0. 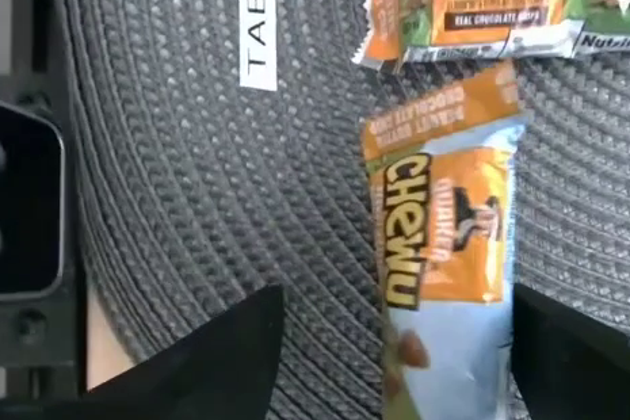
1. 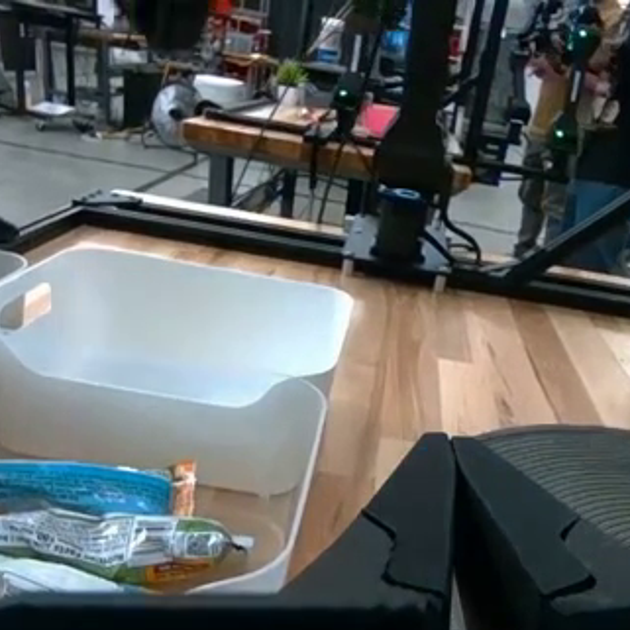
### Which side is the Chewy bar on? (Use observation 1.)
Left.

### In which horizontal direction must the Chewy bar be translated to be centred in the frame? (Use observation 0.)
Left.

